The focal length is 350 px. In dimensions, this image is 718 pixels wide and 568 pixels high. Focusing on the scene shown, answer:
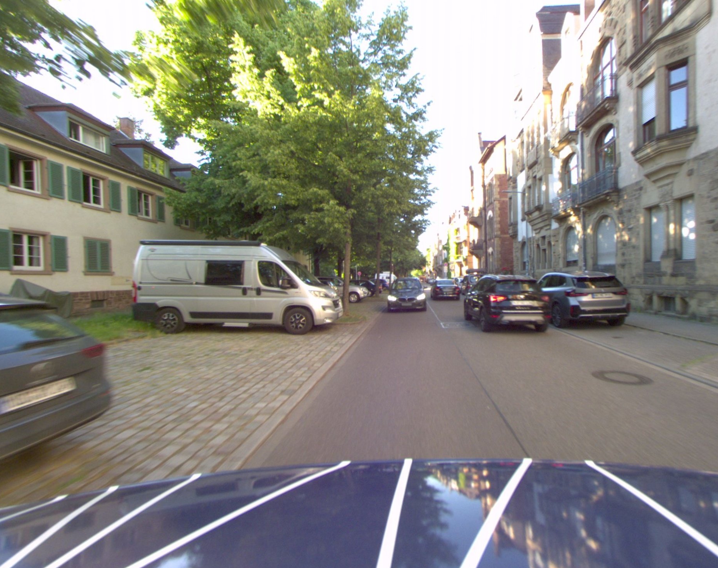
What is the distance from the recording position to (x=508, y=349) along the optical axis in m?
7.51

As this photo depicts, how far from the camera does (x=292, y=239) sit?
12556 mm

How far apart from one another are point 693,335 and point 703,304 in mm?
1625

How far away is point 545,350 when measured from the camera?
7301mm

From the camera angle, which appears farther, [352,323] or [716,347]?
[352,323]

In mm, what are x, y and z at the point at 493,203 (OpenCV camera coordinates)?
(13486, -7923, 33259)

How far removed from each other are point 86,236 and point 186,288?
9430mm

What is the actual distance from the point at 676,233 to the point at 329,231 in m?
10.7

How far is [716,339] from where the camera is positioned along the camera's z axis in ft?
23.2

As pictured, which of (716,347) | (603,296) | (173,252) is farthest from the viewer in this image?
(173,252)

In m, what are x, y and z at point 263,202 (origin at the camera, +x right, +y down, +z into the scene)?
(-2.81, -2.52, 11.50)

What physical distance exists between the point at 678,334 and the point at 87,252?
2121 centimetres

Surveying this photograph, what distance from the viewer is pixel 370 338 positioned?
984cm

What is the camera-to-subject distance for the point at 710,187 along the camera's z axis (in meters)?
8.14

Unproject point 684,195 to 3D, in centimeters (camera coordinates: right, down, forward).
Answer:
(958, -259, 906)

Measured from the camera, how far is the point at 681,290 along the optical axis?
30.2ft

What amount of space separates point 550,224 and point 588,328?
11.0 m

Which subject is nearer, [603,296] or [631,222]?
[603,296]

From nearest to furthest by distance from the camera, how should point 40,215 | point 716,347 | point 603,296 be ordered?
point 716,347 → point 603,296 → point 40,215

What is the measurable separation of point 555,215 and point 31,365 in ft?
66.5

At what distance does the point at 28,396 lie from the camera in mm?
2850

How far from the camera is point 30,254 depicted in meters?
15.4

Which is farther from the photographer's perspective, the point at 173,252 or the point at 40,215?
the point at 40,215
